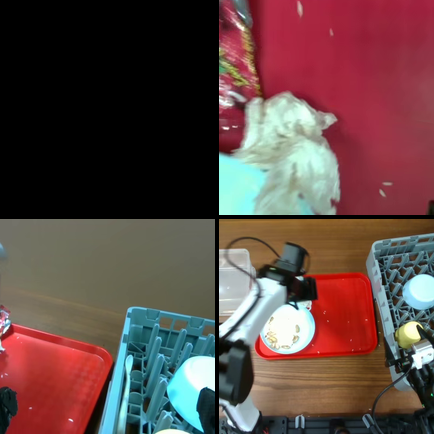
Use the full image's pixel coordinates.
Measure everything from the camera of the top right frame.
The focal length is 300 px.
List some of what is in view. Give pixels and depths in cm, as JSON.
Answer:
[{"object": "crumpled white tissue", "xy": [292, 160], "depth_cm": 15.7}]

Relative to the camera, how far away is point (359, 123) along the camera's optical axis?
202mm

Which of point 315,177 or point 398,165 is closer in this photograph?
point 315,177

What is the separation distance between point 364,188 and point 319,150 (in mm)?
73

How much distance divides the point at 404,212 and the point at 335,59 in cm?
12.2

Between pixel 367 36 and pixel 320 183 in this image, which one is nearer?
pixel 320 183

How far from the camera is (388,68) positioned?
0.660 ft

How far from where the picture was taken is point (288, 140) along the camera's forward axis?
0.519ft

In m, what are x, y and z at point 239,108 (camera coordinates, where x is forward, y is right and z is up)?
(0.177, -0.051, -0.001)

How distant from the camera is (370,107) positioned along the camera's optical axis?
0.662ft

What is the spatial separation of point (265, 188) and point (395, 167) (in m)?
0.093

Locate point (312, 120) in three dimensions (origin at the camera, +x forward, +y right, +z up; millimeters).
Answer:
(161, -7, -7)

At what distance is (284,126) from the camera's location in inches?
6.28

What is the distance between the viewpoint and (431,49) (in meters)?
0.207

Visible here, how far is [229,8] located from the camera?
0.524ft

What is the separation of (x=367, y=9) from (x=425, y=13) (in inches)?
1.63

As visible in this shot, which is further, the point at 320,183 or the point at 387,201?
the point at 387,201

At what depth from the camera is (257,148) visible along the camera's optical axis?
163 millimetres
